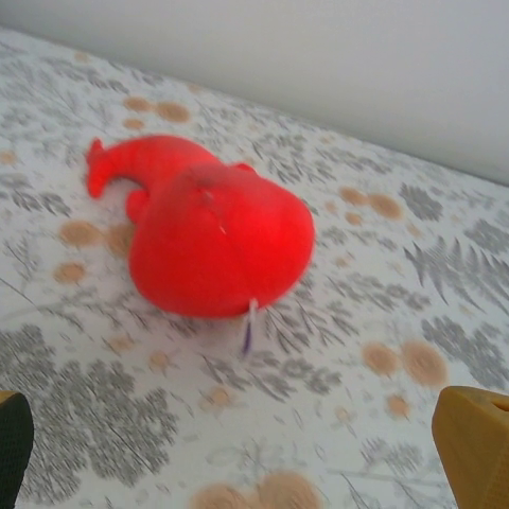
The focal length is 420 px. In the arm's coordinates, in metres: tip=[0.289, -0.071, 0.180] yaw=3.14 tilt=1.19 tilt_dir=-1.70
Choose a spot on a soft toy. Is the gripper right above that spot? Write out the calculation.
Soft toy: pixel (205, 239)
Going straight down, the gripper lands: below the picture
Gap right in the picture ≈ 0.011 m
Gap up in the picture ≈ 0.136 m
Picture right, in the arm's axes = (cos(yaw), sin(yaw)) = (cos(3.14), sin(3.14)) = (-1.000, 0.002)
Picture up, in the arm's axes = (-sin(yaw), cos(yaw)) = (-0.002, -1.000)
Move = gap right · picture right + gap up · picture up = 0.011 · (-1.000, 0.002) + 0.136 · (-0.002, -1.000) = (-0.011, -0.136) m
New position = tip + move = (0.289, -0.071) + (-0.011, -0.136) = (0.278, -0.207) m
Length of the move = √((-0.011)² + (-0.136)²) = 0.136 m
Lined up (within 0.02 m)? 0.136 ≥ 0.02, so no
